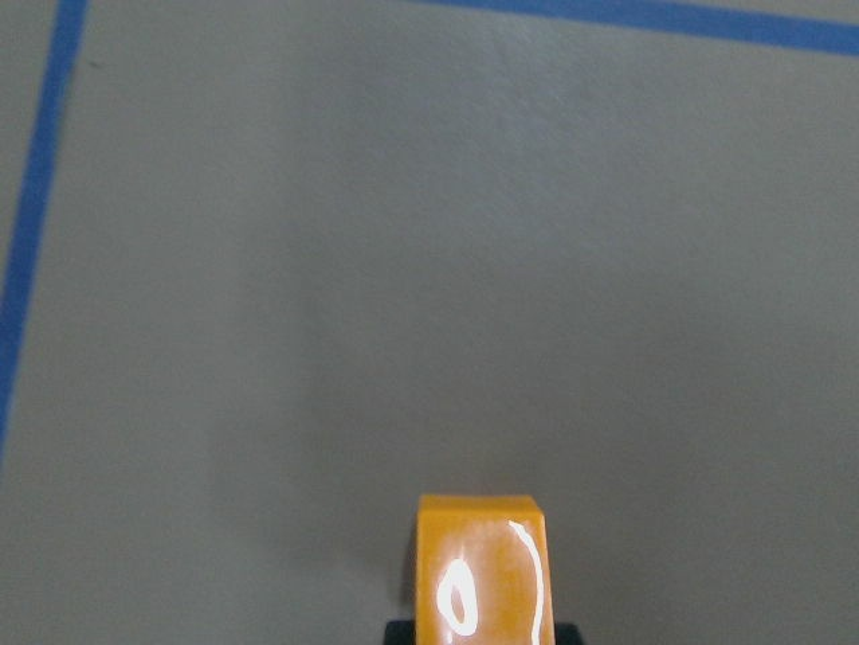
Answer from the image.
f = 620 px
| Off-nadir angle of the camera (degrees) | 4 |
